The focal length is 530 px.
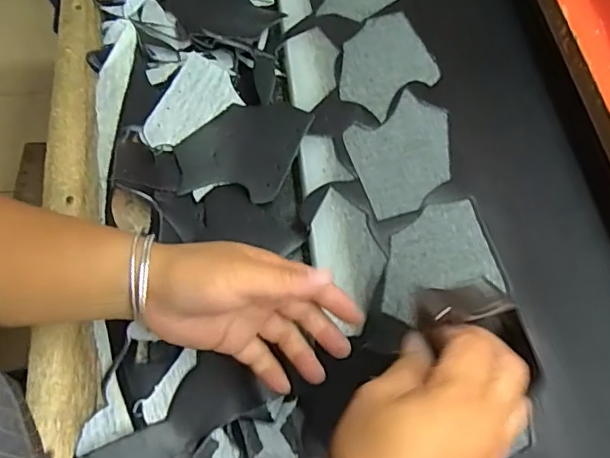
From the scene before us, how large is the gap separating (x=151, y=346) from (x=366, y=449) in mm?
232

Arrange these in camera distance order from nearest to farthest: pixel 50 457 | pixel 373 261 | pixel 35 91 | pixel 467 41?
pixel 50 457
pixel 373 261
pixel 467 41
pixel 35 91

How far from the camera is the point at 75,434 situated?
384mm

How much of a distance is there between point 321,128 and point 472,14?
0.798 feet

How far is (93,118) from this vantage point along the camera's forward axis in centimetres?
49.0

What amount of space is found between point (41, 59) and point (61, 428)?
1.669 meters

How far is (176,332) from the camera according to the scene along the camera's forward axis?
1.159ft

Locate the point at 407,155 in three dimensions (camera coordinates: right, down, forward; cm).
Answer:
(9.8, -7.2, 51.8)

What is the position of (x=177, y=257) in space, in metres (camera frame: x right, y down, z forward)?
(-0.080, 0.017, 0.332)

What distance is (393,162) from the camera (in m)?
0.514

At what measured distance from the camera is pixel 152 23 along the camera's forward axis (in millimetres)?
559

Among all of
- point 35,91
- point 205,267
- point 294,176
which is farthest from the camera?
point 35,91

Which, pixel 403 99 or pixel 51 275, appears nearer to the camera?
pixel 51 275

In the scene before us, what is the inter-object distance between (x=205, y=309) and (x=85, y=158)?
0.748 feet

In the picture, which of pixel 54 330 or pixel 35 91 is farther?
pixel 35 91

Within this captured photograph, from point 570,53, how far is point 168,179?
1.314 feet

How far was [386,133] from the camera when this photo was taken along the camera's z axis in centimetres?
52.6

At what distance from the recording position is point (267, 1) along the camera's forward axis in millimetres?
615

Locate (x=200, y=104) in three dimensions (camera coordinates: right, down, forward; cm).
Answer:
(-10.3, -12.3, 51.7)

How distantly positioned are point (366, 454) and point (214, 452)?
201 mm

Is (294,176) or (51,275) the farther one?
(294,176)

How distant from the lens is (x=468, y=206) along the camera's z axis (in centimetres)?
49.8

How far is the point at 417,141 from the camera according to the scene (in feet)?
1.718
